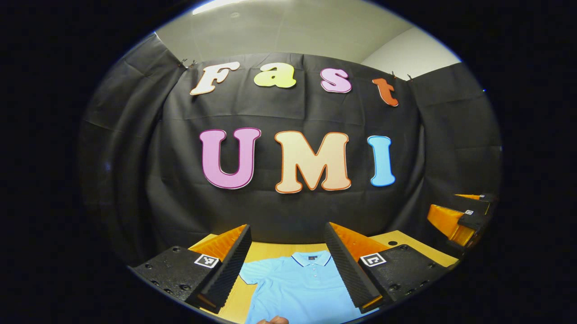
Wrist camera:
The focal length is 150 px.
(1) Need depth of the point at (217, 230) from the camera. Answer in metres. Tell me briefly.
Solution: Maybe 0.608m.
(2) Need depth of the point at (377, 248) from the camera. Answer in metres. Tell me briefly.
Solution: Maybe 0.078m.
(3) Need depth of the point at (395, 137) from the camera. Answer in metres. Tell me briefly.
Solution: Maybe 0.627m.
